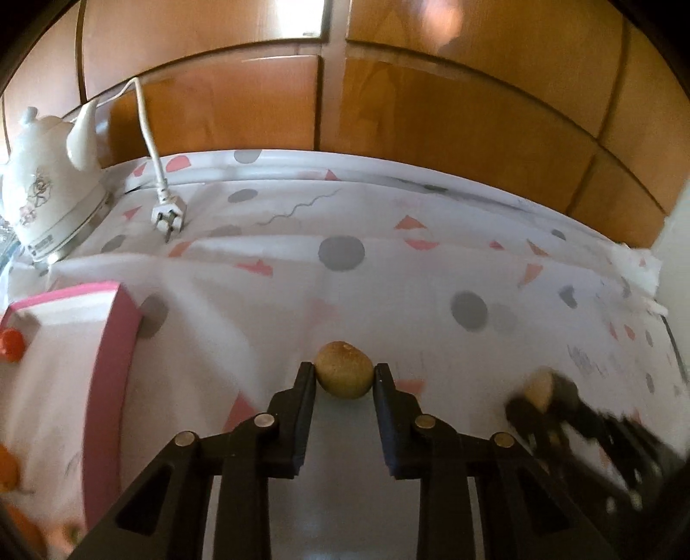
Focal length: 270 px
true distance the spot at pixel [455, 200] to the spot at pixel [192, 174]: 30.0cm
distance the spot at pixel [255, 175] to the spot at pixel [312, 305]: 18.4cm
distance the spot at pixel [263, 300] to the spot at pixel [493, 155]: 31.2cm
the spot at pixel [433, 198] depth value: 25.6cm
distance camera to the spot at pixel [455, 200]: 26.5cm
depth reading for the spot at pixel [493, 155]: 25.4cm
